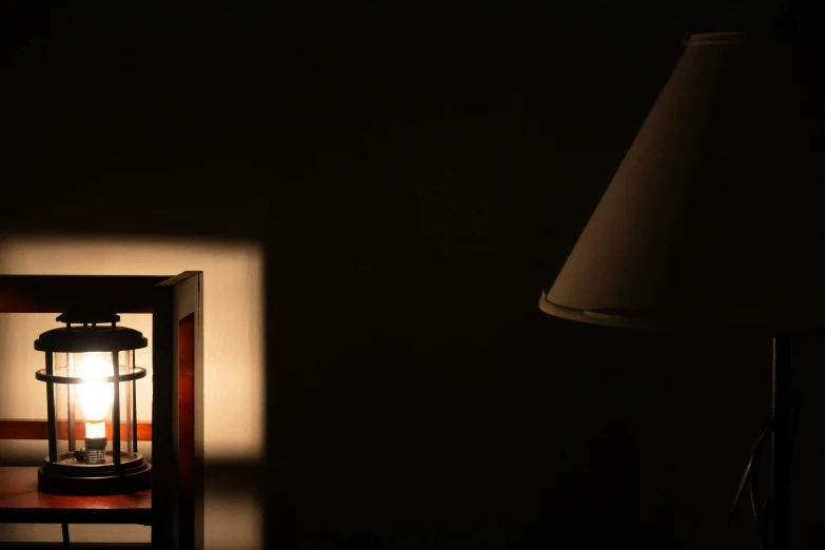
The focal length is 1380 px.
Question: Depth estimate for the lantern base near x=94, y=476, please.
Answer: 1.6 meters.

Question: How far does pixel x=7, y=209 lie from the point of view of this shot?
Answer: 1.8 meters.

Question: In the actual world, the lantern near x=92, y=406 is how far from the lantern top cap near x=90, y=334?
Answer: 0.1 meters.

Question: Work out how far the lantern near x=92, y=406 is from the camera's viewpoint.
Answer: 1.6 meters.

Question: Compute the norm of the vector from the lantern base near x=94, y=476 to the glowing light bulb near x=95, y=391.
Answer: 0.1 meters.

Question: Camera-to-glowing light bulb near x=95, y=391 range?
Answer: 1.6 meters.

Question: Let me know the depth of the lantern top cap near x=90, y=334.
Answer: 1.6 meters.

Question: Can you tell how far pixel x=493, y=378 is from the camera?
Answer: 1.8 meters.

